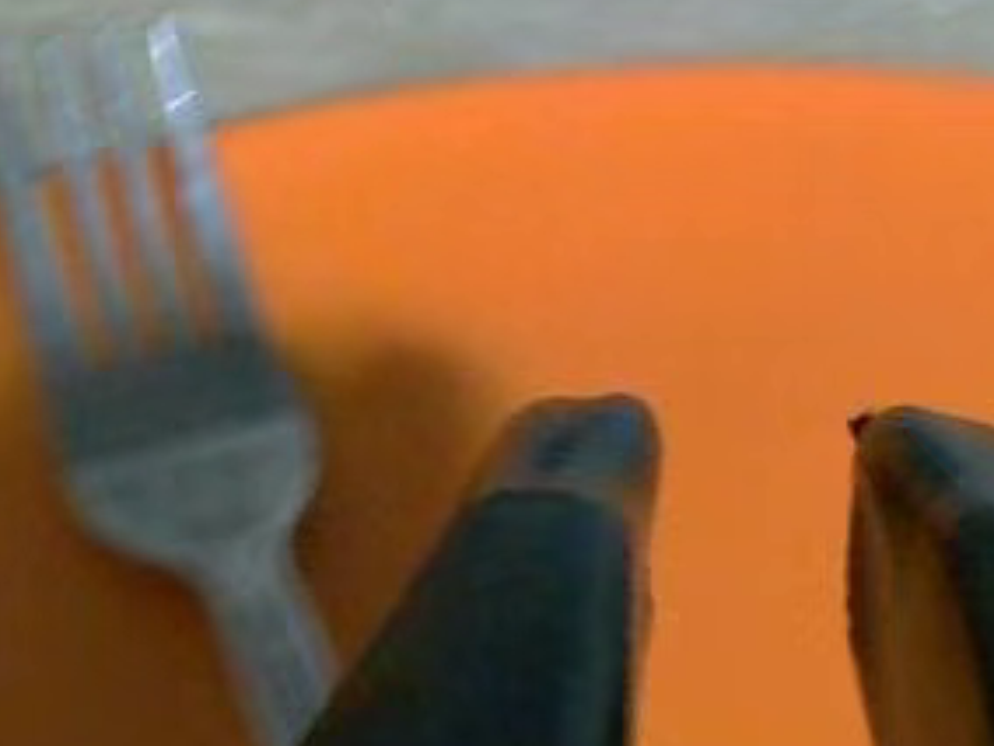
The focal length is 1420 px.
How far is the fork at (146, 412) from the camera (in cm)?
14.7
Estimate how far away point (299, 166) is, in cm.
17.6
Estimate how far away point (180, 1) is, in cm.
19.5
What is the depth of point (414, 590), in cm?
7.3
